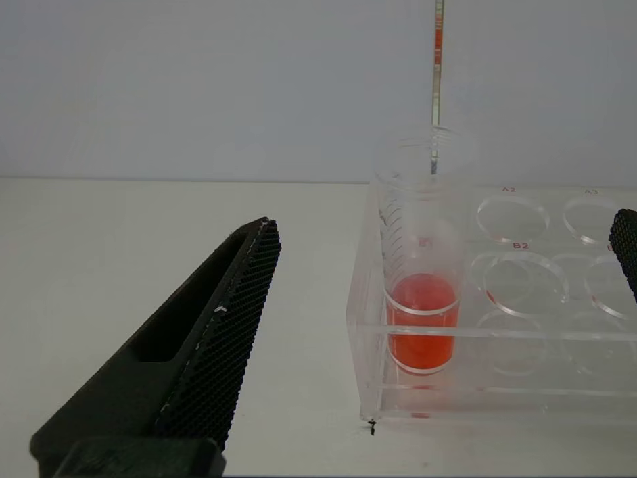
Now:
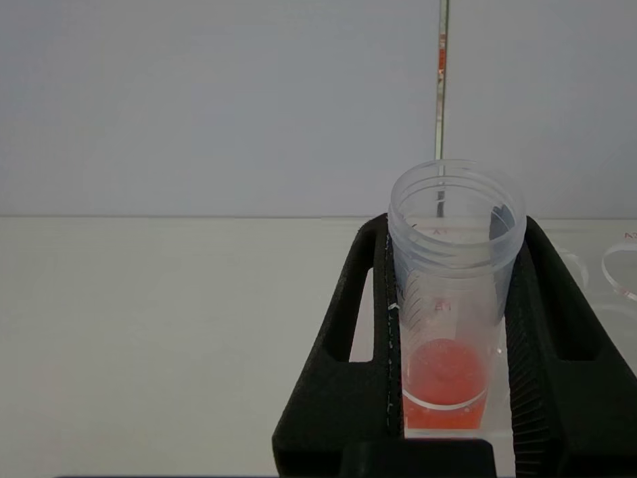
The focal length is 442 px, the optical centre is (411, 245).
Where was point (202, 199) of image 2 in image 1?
[224, 164]
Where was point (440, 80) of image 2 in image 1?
[437, 58]
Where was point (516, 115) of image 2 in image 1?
[504, 91]
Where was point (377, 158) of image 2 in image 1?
[380, 129]
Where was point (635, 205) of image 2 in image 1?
[614, 175]
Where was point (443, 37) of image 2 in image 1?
[438, 20]
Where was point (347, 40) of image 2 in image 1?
[354, 22]
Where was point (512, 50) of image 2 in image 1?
[500, 32]
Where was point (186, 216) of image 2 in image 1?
[210, 180]
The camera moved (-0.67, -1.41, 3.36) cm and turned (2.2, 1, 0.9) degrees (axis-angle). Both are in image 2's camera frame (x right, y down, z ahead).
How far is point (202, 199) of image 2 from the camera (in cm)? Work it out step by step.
In image 1: (224, 164)
Lens distortion: small
Corrected for the turn = (224, 164) rotated by (-2.2, -1, -0.9) degrees = (215, 184)
Disparity in y = 184 - 199 = -15 px
Pixels from centre = 184 - 245 = -61 px
Depth = (focal length × move down - pixels from centre × move ahead) / disparity = (442 × (-1.41) - (-61) × 3.36) / (-15) = (-623.22 - (-204.96)) / (-15) = -418.26 / (-15) = 27.9 cm
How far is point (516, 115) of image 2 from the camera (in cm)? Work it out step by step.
In image 1: (504, 91)
Lens distortion: small
Corrected for the turn = (504, 91) rotated by (-2.2, -1, -0.9) degrees = (493, 109)
Disparity in x = 493 - 516 = -23 px
Pixels from centre = 493 - 411 = 82 px
Depth = (focal length × move right - pixels from centre × move ahead) / disparity = (442 × (-0.67) - 82 × 3.36) / (-23) = (-296.14 - 275.52) / (-23) = -571.66 / (-23) = 24.9 cm
